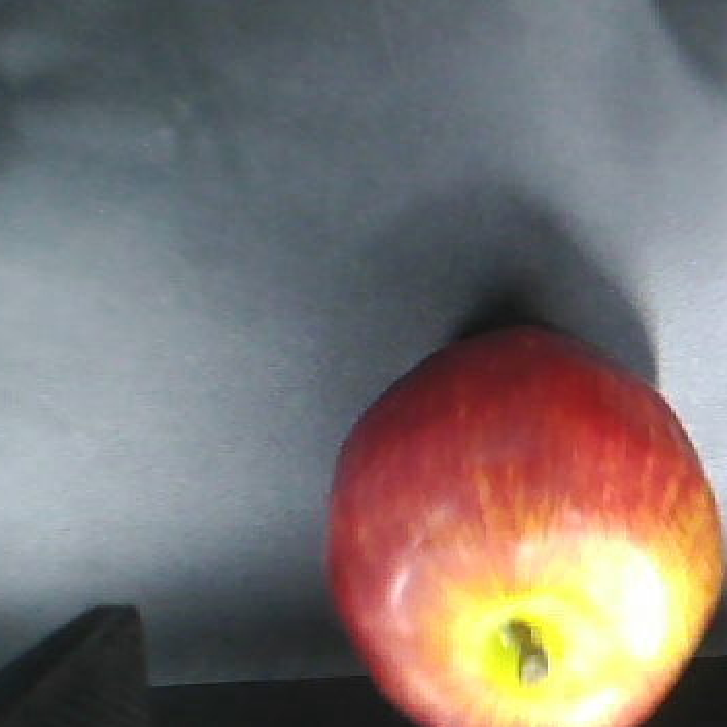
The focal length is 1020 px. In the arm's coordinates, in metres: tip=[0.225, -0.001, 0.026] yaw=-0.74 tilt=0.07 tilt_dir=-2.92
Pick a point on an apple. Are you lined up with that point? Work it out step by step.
Apple: at (528, 538)
Spot straight below the gripper: (506, 510)
Offset right in the image ≈ 0.004 m
Offset up in the image ≈ -0.004 m
Image right, in the arm's axes = (cos(yaw), sin(yaw)) = (cos(-0.74), sin(-0.74)) = (0.738, -0.674)
Image up, in the arm's axes = (-sin(yaw), cos(yaw)) = (0.674, 0.738)
Move = offset right × image right + offset up × image up = 0.004 × (0.738, -0.674) + (-0.004) × (0.674, 0.738) = (0.000, -0.006) m
New position = tip + move = (0.225, -0.001) + (0.000, -0.006) = (0.225, -0.007) m
Length of the move = √(0.000² + (-0.006)²) = 0.006 m
Lined up (within 0.02 m)? 0.006 < 0.02, so yes
